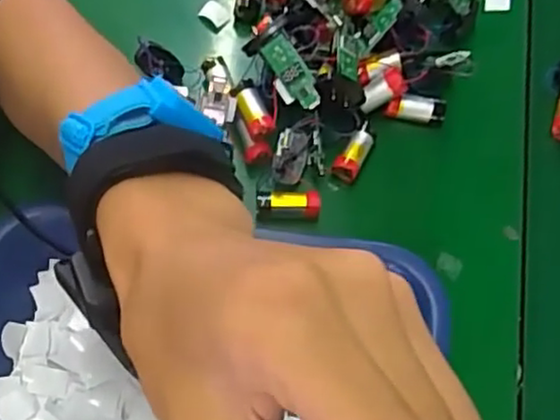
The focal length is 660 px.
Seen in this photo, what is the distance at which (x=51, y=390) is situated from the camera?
330 millimetres

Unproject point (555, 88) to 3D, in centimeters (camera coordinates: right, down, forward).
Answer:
(17.1, -7.3, 45.3)

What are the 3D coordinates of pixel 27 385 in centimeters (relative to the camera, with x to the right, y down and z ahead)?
(-13.5, 9.3, 32.8)

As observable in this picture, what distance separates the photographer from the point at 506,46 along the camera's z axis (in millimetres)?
436

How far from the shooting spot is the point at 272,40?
38.4 cm

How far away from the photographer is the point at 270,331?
129 mm

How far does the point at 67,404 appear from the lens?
32.9 cm

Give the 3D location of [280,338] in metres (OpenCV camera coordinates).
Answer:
(0.000, 0.026, 0.127)

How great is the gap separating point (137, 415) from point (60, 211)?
0.120m

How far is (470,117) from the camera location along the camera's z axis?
1.430ft

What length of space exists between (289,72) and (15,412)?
0.239 m

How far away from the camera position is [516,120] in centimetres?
42.6

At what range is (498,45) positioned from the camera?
43.9 centimetres

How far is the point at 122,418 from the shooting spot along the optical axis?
332 mm
